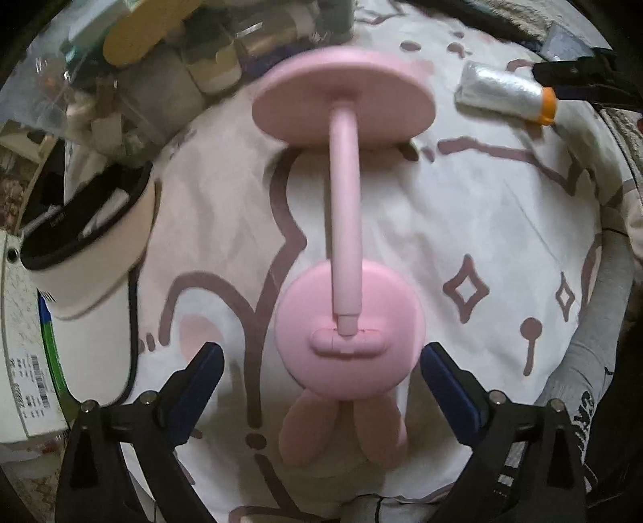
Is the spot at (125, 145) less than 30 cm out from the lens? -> Yep.
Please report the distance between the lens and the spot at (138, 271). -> 16.2 cm.
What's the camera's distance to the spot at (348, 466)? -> 11.9 cm.
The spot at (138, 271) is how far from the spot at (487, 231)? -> 25.3 cm.
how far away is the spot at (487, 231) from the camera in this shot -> 12.1 cm.
